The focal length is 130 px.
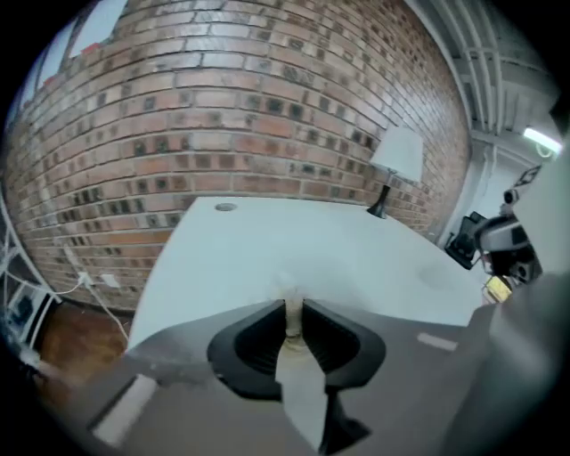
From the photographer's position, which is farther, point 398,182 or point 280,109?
point 398,182

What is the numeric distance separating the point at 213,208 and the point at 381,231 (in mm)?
491

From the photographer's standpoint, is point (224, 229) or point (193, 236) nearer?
point (193, 236)

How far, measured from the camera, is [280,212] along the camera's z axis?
1.171 feet

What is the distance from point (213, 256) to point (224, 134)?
1.122 ft

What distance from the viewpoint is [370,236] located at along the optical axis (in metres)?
0.328

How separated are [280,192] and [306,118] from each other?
265 mm

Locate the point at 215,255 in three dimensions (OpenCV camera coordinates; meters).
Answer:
(-0.108, 0.033, 0.182)

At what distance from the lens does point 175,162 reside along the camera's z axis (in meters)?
0.294

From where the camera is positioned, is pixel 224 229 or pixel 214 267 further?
pixel 224 229

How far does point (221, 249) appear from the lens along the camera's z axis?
0.637 ft

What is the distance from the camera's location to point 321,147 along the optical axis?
16.44 inches

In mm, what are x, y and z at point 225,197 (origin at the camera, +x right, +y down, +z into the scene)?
(-198, -111, 392)

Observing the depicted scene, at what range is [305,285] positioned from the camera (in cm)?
16.6

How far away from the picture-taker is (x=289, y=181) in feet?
1.468

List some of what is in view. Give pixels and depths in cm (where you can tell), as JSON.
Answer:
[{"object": "tissue", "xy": [287, 288]}, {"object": "table lamp", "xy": [396, 156], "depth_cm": 35.8}, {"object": "brick wall", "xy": [250, 117], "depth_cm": 30.4}]

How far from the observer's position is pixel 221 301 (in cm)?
12.6

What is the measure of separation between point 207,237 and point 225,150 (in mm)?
275
